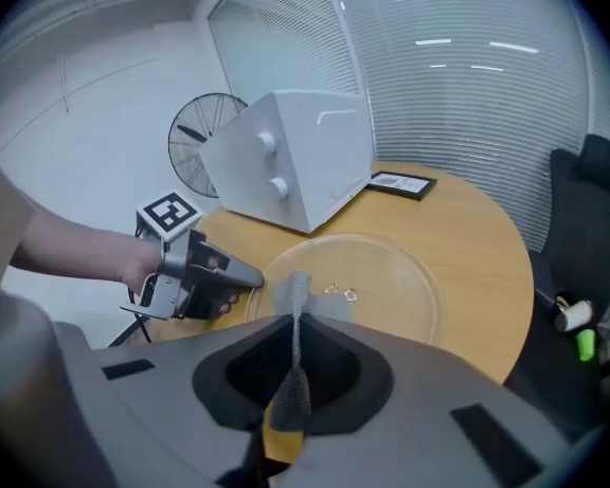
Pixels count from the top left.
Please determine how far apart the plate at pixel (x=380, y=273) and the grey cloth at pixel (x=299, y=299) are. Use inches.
Roughly 5.9 inches in a straight line.

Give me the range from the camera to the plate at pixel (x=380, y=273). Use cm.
Maybe 21.3 centimeters.

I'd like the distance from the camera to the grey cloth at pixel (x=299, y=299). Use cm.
The depth is 11.1 centimeters.

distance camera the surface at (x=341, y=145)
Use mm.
Maybe 291 millimeters.

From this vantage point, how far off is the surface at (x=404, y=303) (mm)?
The depth is 171 millimeters.

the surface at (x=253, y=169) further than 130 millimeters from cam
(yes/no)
Yes

